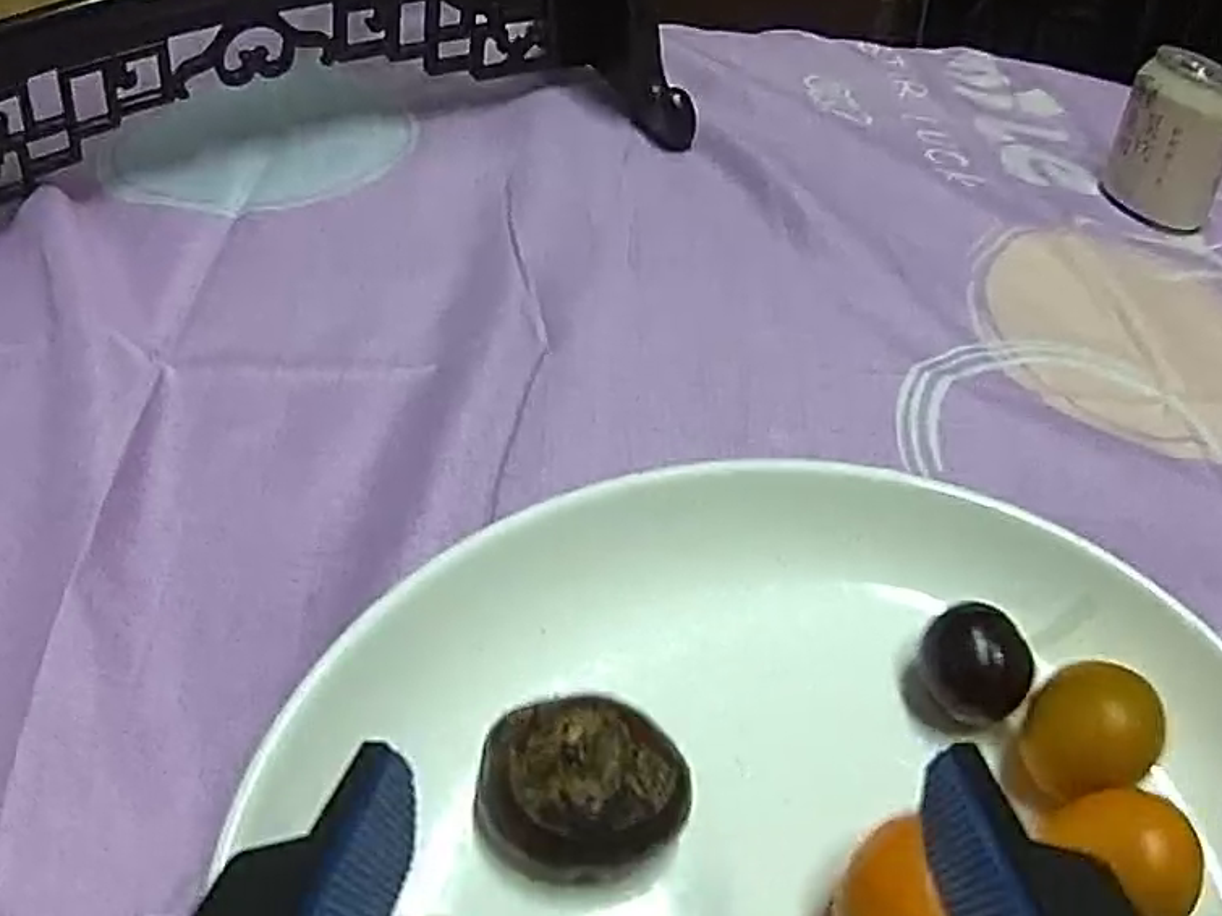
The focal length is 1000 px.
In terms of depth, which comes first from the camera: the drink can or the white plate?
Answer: the white plate
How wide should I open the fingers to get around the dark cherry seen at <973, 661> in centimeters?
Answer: 2.8 centimeters
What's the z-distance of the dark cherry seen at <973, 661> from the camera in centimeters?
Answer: 22.5 centimeters
